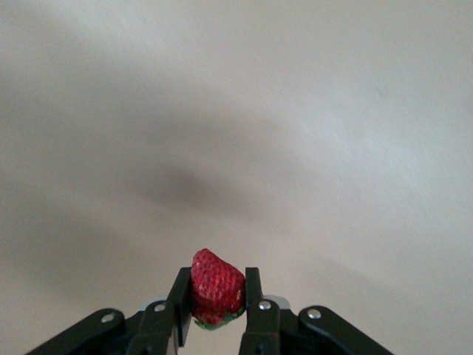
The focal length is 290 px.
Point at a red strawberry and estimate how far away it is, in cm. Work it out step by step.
Pixel: (216, 287)
Opposite edges: (218, 257), (218, 327)
Size in the image = 327 - 257 = 70 px
Physical size ≈ 3.3 cm
Distance = focal length · physical size / size in the image = 290 · 3.3 / 70 = 13.7 cm
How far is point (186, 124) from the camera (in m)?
0.273
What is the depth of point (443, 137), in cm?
24.9
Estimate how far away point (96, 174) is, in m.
0.292
